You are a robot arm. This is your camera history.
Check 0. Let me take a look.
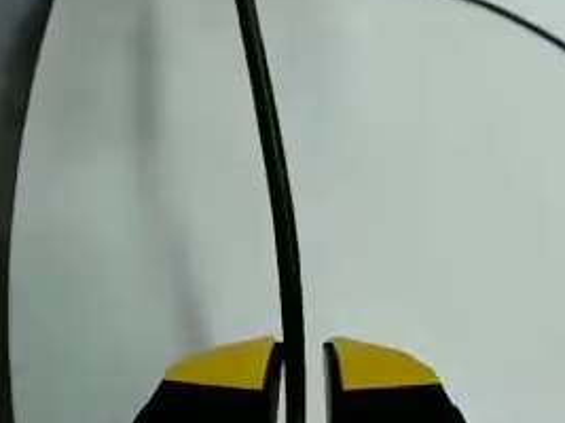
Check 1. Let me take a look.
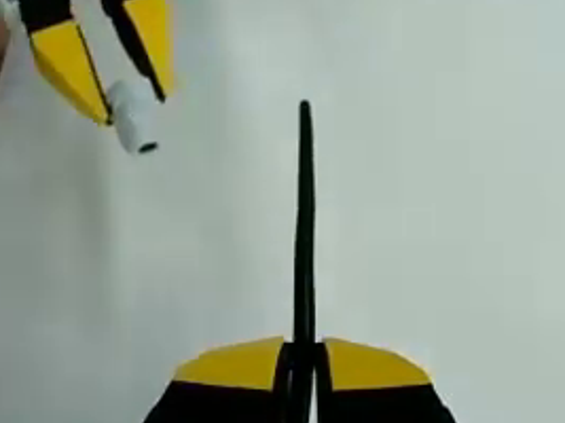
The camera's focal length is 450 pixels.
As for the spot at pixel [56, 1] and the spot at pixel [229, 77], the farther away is the spot at pixel [229, 77].
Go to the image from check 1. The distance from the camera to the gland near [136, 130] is 6.6 inches.
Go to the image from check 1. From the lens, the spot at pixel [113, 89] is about 6.8 inches away.
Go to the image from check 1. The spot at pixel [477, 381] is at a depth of 9.7 inches.
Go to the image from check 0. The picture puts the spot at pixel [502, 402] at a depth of 7.9 inches.
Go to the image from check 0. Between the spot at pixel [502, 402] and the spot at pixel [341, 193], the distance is 5.7 inches.
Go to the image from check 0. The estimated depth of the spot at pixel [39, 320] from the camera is 7.4 inches.
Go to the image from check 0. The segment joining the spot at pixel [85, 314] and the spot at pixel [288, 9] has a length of 9.2 inches.
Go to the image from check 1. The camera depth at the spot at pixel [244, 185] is 11.6 inches.
